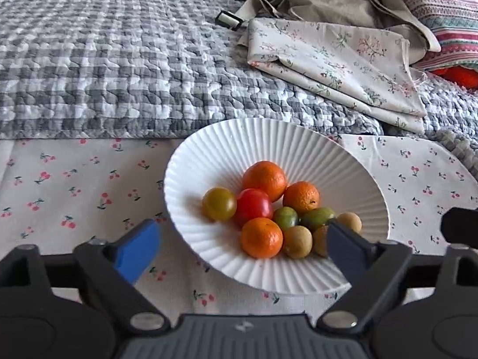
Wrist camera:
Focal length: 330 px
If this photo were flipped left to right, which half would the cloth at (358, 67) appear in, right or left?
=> left
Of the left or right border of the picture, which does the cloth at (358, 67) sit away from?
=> left
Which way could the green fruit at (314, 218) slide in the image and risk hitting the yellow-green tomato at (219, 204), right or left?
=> left
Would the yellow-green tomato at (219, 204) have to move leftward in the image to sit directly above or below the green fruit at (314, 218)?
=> no
